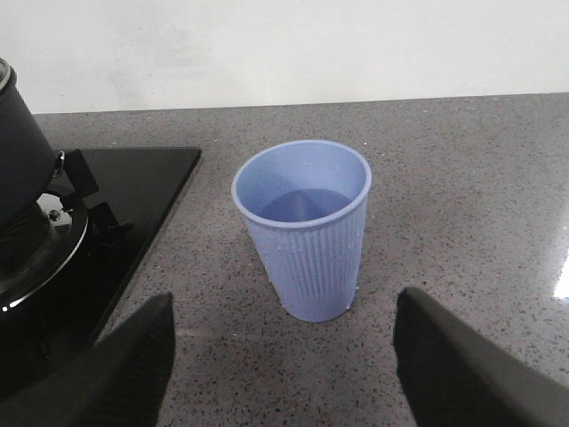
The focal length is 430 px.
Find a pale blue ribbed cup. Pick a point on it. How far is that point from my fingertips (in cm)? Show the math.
Where the fingertips would meet: at (290, 322), depth ≈ 11.7 cm
Pale blue ribbed cup: at (299, 193), depth ≈ 30.3 cm
Ahead = object depth - fingertip depth = 30.3 - 11.7 = 18.6 cm
Right of the fingertips ≈ 0.7 cm
Down from the fingertips ≈ -3.9 cm
Total distance = √(ahead² + right² + down²) = √(18.6² + 0.7² + (-3.9)²) = 19.0 cm
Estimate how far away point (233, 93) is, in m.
0.563
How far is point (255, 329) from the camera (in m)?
0.309
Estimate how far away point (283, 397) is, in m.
0.270
